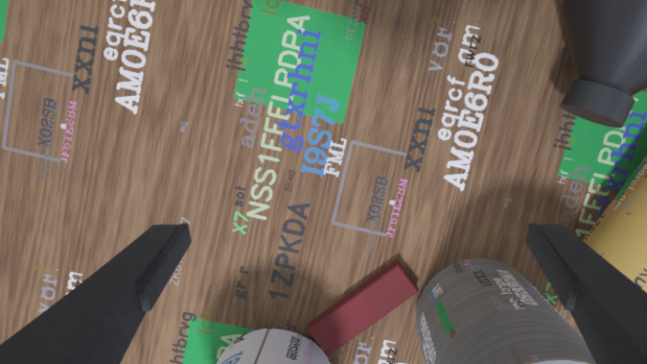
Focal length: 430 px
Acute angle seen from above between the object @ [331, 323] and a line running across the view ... 38°
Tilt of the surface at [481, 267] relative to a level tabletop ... 90°
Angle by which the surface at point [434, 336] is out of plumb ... 0°
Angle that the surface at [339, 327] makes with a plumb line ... 90°
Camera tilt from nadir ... 11°
